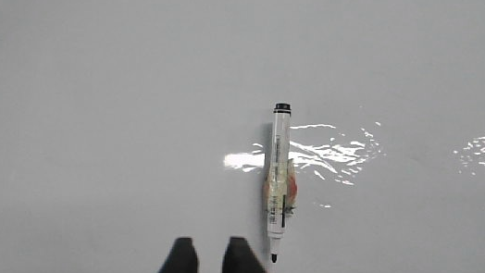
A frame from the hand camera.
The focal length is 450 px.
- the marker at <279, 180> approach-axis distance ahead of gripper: 254mm
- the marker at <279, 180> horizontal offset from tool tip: Right 63mm
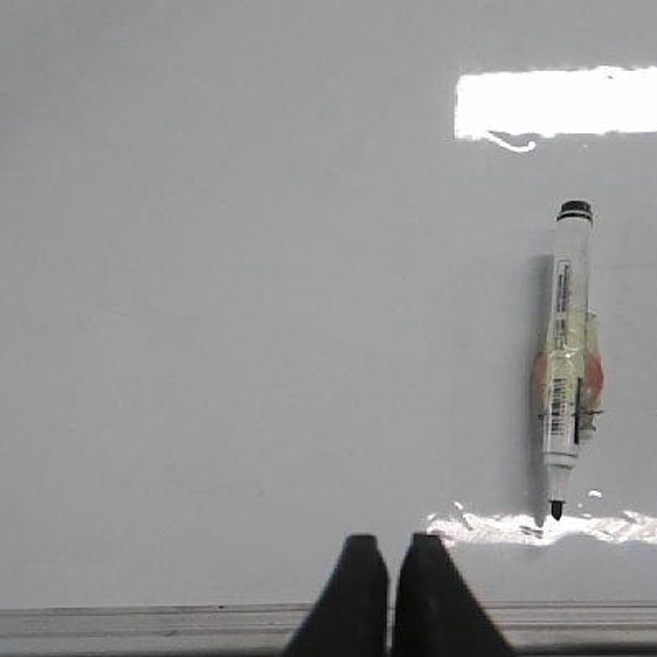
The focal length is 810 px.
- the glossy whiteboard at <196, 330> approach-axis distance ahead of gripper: 248mm
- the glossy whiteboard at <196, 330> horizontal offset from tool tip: Left 84mm
